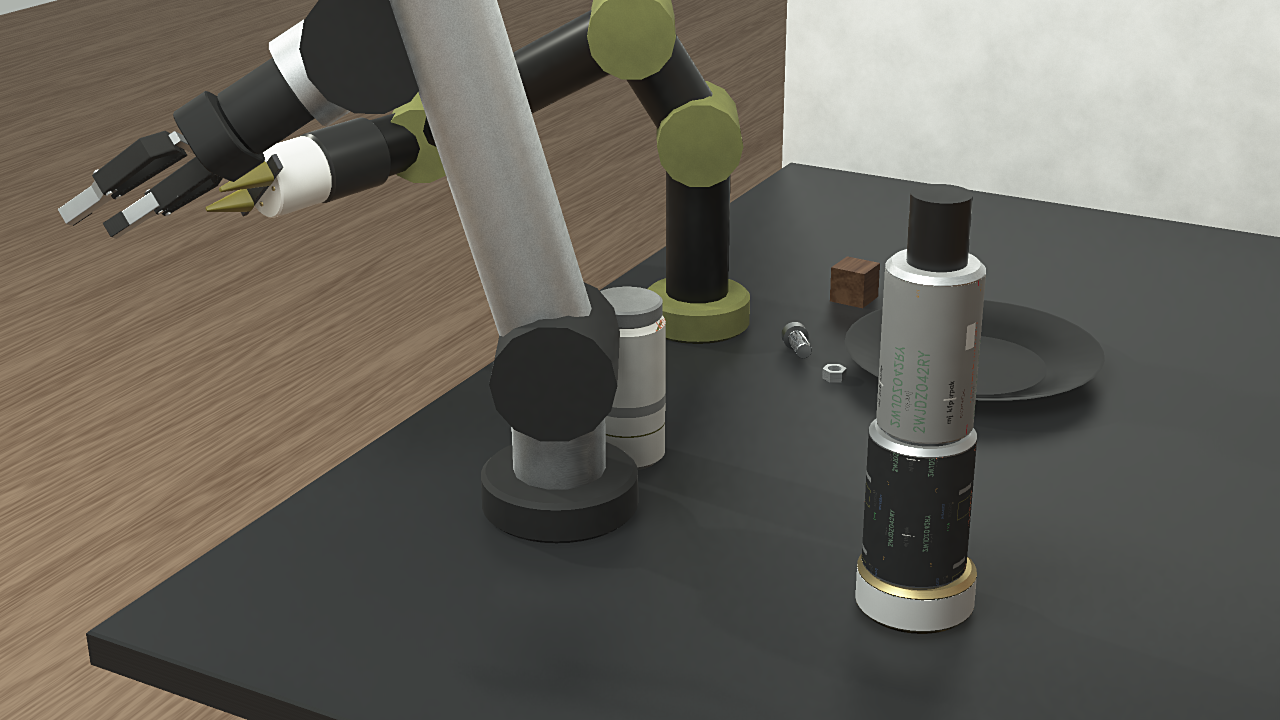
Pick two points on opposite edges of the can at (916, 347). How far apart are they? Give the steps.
True size ≈ 6.5 cm
Endpoints: (881, 345), (979, 352)
Size in pixels = sqrt((979 - 881)^2 + (352 - 345)^2) = 98 px
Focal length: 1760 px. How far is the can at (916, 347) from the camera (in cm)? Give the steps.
Depth = focal length * true size / size in pixels = 1760 * 6.5 / 98 = 116.7 cm
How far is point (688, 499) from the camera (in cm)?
142.2
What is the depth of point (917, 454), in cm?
118.2
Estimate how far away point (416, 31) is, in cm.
122.4
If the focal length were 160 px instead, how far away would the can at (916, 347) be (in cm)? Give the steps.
Depth = focal length * true size / size in pixels = 160 * 6.5 / 98 = 10.6 cm
